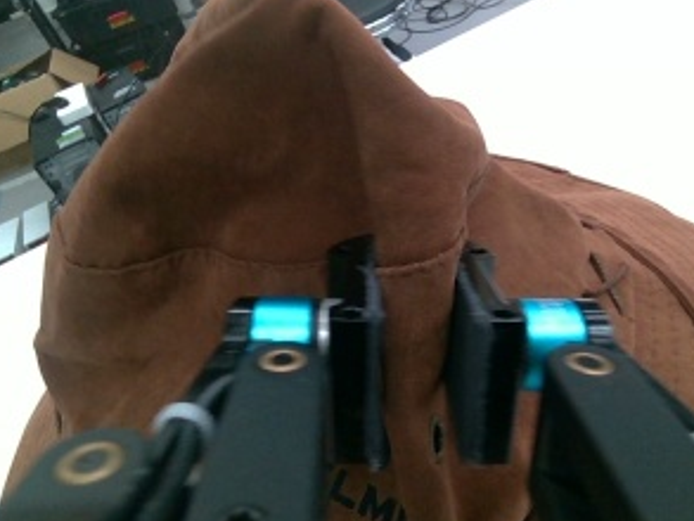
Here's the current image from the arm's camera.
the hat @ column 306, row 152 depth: 0.103 m
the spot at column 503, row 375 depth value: 0.082 m
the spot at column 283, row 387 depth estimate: 0.067 m
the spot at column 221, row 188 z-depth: 0.109 m
